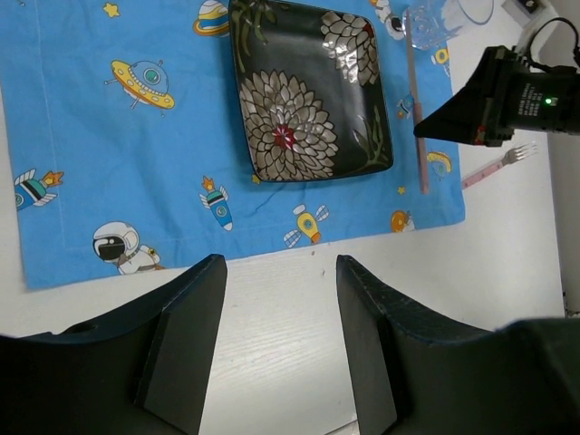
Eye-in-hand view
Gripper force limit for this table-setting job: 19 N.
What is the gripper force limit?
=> The gripper force limit is 19 N.
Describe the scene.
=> A blue cloth printed with space cartoons lies on a white table, with a dark flowered plate on it. A clear glass, a long thin stick-like item and a pink-handled fork are near the right side. Black gripper fingers show at the bottom, and another dark robotic gripper reaches in from the right.
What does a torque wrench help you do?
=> It helps you tighten a bolt or nut to a set torque.
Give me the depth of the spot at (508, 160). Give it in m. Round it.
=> 0.61
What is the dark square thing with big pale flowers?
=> A decorated plate
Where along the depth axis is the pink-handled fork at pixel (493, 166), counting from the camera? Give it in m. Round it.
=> 0.59
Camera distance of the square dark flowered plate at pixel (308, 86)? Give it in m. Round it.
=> 0.40
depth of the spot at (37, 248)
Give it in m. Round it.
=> 0.27
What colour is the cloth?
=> The cloth is mostly blue.
